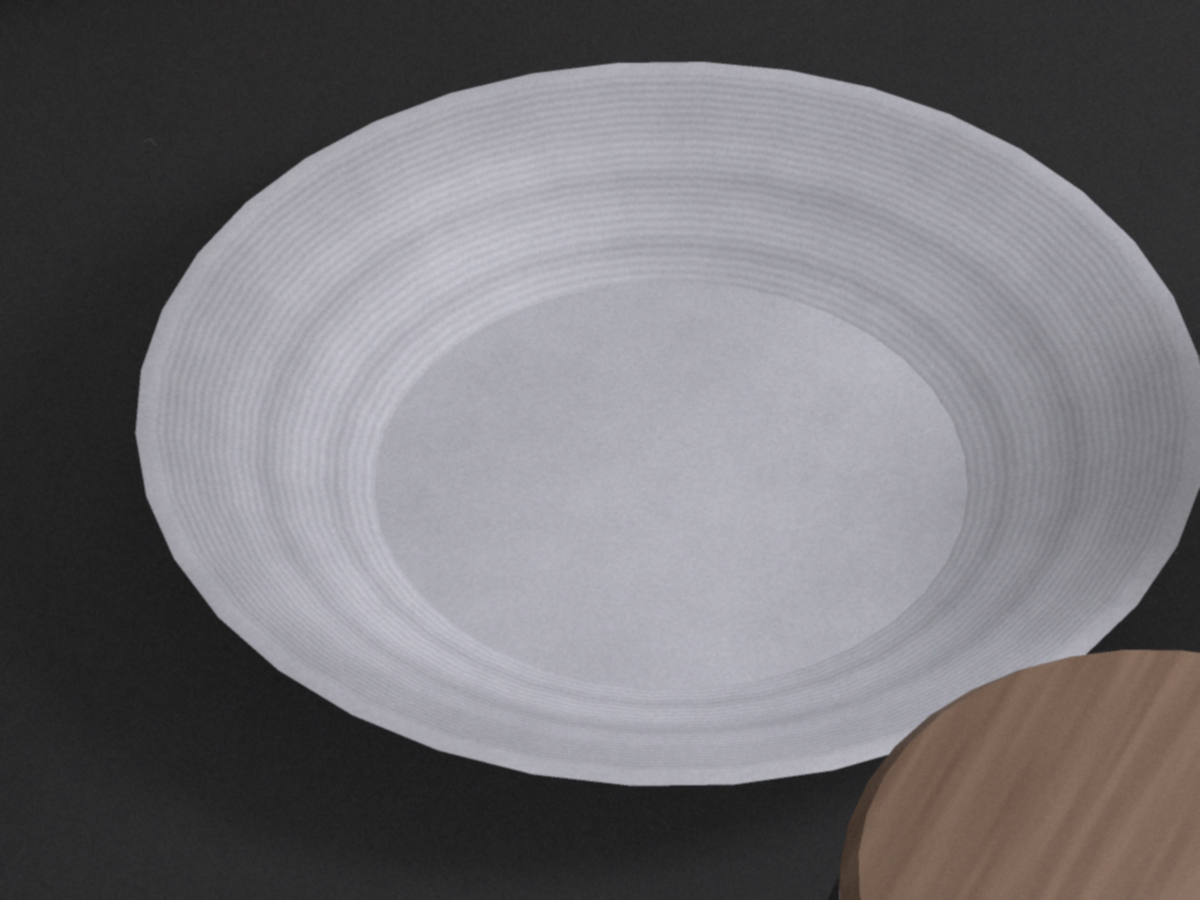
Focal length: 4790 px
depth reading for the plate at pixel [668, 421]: 77cm
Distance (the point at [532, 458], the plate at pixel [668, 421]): 2cm
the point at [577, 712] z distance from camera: 71cm
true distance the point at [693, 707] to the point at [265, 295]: 11cm
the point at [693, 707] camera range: 72cm
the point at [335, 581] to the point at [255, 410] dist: 4cm
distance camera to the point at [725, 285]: 79cm
